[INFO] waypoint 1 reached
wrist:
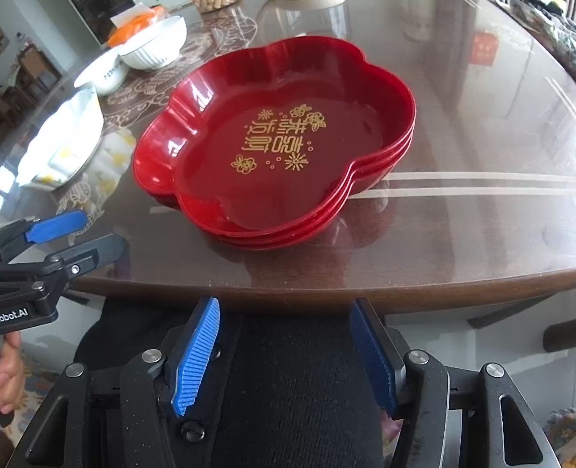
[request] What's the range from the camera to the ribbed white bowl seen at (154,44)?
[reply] 28.2 cm
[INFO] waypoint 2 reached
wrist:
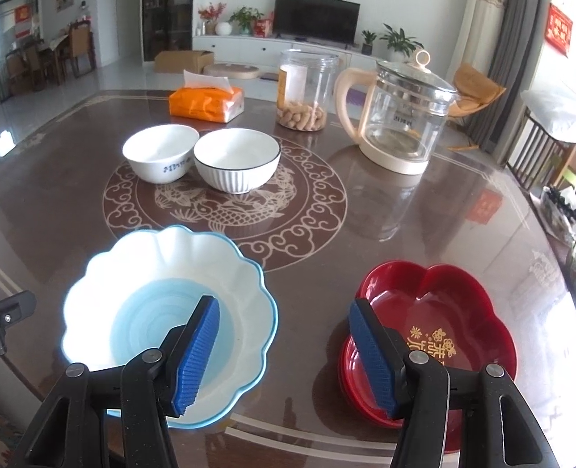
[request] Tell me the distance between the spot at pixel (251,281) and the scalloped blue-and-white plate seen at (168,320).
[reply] 8.5 cm
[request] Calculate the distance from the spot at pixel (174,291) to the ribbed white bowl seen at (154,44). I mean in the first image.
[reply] 33.5 cm
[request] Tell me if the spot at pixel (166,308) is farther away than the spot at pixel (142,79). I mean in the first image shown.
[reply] no
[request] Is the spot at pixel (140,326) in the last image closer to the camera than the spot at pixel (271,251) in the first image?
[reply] no
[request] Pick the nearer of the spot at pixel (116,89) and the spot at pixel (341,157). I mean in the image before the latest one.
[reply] the spot at pixel (341,157)
